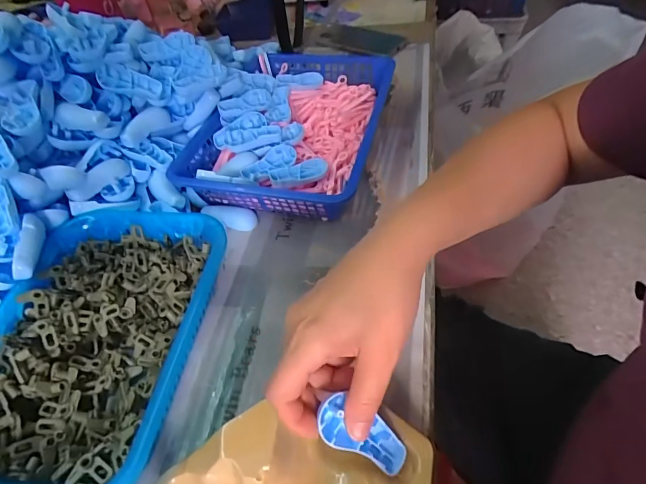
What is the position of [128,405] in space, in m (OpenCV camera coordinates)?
(-0.158, 0.133, 0.328)

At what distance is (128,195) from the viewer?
43.9cm

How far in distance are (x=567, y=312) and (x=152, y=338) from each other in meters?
1.111

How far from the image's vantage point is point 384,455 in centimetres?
27.2

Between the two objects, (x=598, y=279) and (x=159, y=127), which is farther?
(x=598, y=279)

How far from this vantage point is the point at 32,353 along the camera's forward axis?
1.081ft

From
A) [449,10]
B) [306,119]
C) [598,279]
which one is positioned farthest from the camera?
[449,10]

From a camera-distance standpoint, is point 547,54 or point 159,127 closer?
point 159,127

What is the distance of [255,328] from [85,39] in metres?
0.363

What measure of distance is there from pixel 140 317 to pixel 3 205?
0.165 meters

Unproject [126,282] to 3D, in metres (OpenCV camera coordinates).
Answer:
(-0.188, 0.039, 0.385)

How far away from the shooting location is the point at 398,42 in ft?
2.345

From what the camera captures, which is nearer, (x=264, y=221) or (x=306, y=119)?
(x=264, y=221)

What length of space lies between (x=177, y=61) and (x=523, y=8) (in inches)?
52.22

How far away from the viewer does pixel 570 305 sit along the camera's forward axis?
1118 millimetres

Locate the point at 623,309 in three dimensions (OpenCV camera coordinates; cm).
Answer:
(80.6, 18.0, 108.1)

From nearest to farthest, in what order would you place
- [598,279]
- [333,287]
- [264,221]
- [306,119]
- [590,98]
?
[333,287] → [590,98] → [264,221] → [306,119] → [598,279]

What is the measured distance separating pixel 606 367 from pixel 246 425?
427mm

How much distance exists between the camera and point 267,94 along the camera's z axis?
52.9 cm

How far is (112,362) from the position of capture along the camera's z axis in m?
0.353

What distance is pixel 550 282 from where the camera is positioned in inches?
45.87

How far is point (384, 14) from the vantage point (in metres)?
0.805

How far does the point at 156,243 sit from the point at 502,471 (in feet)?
1.458
